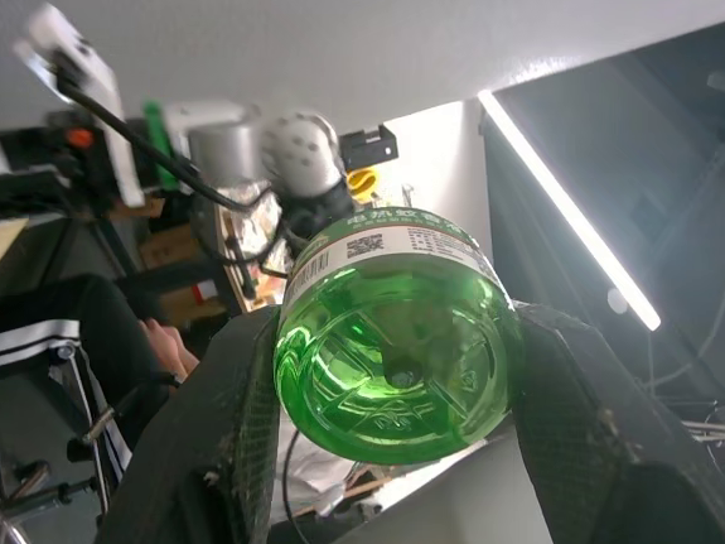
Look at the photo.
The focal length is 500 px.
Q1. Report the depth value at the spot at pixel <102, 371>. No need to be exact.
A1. about 0.93 m

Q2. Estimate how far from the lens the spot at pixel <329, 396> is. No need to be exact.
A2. about 0.09 m

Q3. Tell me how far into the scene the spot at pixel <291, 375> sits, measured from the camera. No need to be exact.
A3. about 0.09 m

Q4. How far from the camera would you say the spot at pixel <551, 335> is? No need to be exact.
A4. about 0.08 m

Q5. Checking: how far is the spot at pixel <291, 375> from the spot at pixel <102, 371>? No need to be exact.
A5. about 0.99 m

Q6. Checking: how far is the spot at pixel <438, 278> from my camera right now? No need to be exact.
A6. about 0.08 m

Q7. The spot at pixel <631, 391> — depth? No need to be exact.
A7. about 0.06 m

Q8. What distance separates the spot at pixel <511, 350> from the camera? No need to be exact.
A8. about 0.08 m

